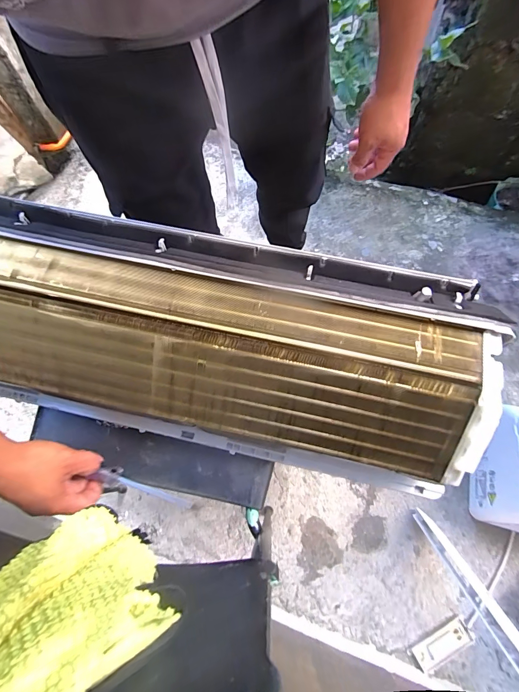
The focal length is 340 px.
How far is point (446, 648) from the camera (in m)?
0.801
